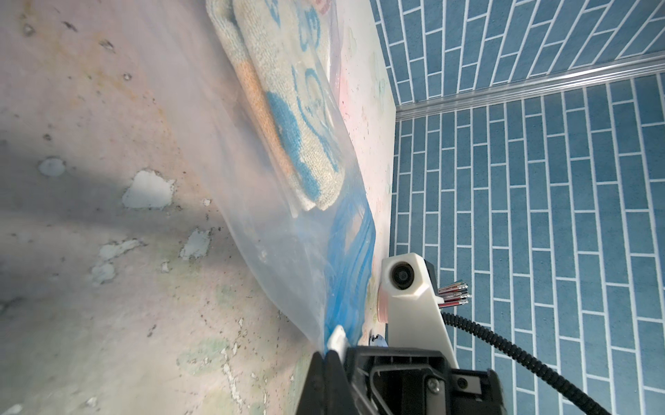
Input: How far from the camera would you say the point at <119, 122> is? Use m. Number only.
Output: 0.101
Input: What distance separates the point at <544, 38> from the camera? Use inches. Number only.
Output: 20.4
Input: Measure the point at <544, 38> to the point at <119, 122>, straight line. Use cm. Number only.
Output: 78.7
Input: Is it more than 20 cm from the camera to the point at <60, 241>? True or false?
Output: false
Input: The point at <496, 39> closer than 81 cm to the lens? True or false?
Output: true
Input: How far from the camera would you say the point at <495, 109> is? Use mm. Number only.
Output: 666
